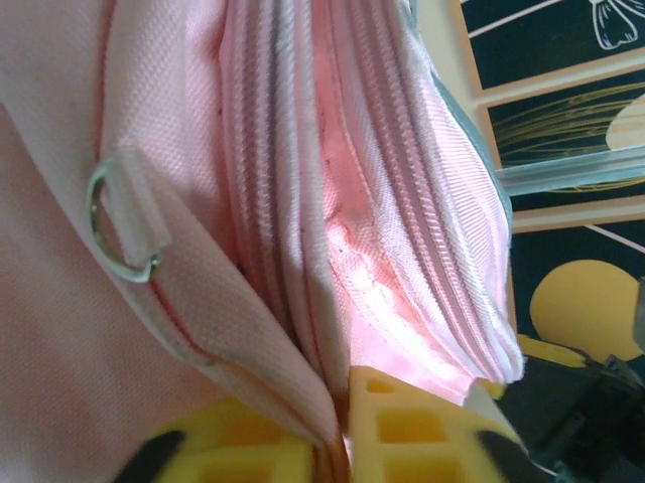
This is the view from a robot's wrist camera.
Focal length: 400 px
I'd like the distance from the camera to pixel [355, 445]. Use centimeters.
~6.0 cm.
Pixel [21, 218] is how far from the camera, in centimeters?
~8.0 cm.
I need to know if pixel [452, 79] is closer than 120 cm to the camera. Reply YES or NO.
YES.
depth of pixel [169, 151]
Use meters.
~0.065 m.
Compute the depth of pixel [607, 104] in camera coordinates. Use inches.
~22.5 in.
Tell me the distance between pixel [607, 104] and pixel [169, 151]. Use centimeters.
~69.7 cm.
